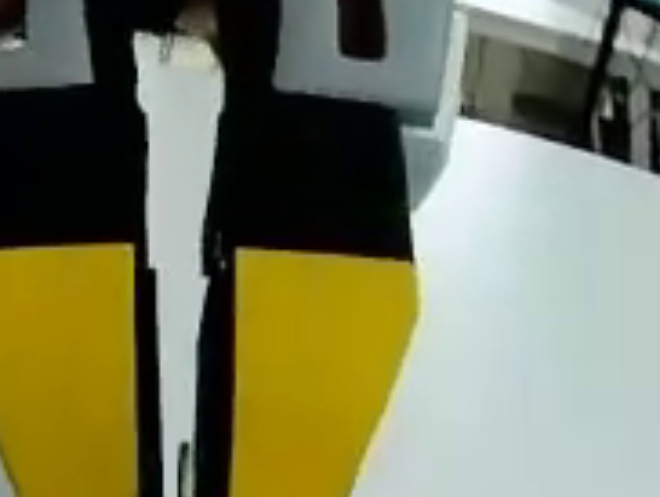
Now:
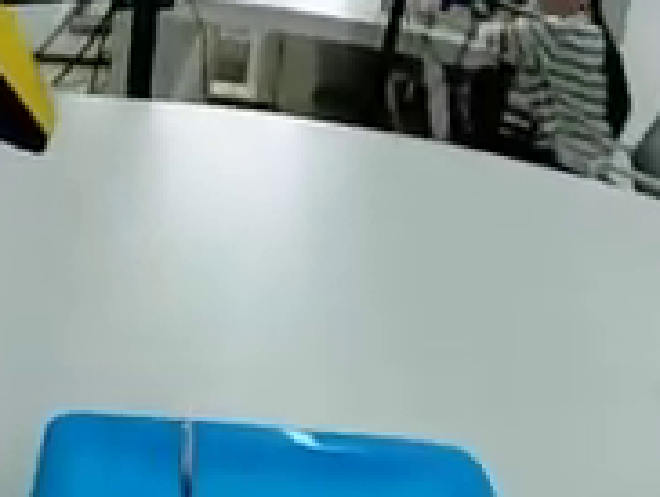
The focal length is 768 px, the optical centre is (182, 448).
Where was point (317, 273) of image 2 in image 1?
[642, 346]
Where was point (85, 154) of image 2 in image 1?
hidden
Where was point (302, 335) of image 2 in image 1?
[648, 424]
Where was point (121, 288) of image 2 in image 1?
[461, 343]
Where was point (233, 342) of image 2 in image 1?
[589, 428]
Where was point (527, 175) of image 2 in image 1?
out of view
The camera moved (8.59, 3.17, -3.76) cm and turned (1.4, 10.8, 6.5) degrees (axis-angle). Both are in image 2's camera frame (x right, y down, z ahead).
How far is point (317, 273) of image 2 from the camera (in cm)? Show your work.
Same point in image 1: (642, 346)
Lens distortion: too large to triangulate
Depth by eye ≈ 41.9 cm
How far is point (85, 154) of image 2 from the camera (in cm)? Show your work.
Same point in image 1: hidden, so can't triangulate
Depth by eye ≈ 55.0 cm
